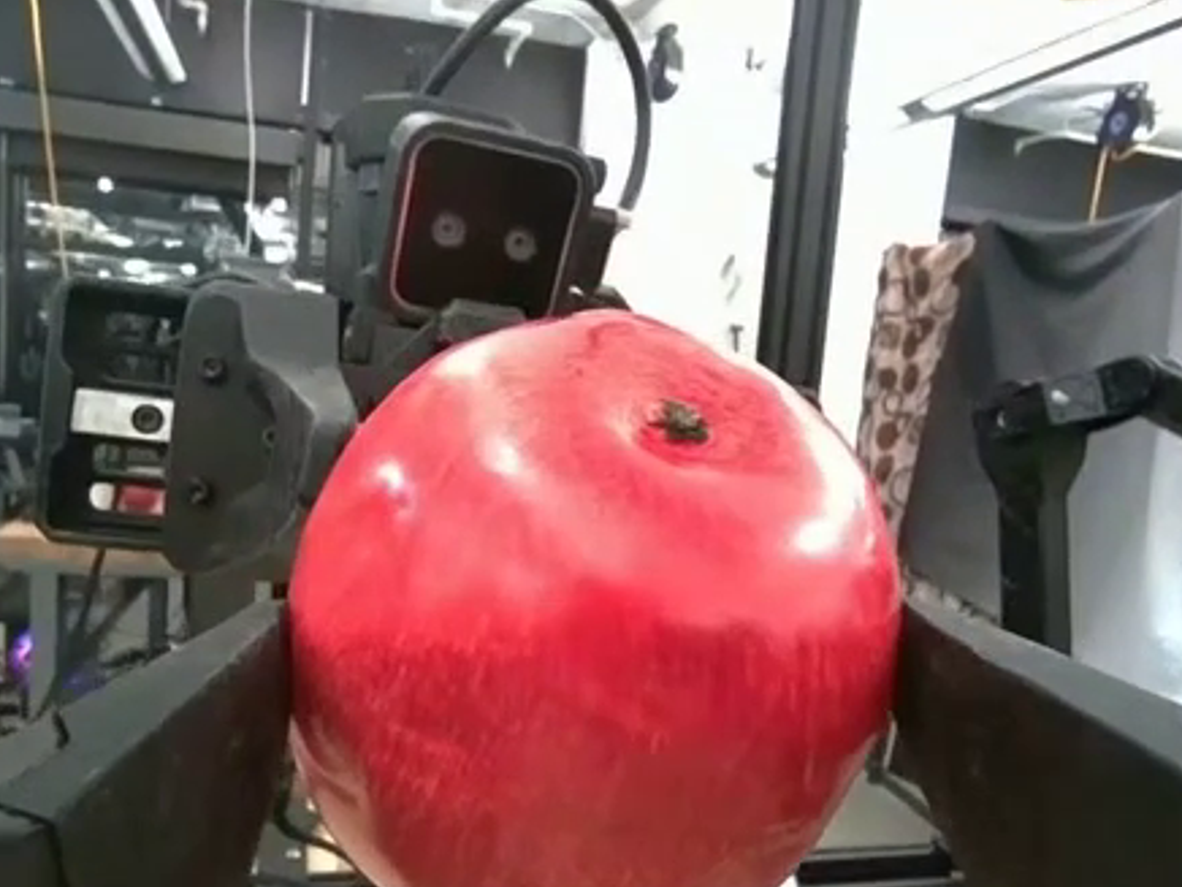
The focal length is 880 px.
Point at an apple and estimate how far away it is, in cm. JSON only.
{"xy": [595, 633], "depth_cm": 8.6}
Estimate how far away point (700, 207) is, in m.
4.324
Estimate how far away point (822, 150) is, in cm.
55.1
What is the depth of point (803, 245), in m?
0.560
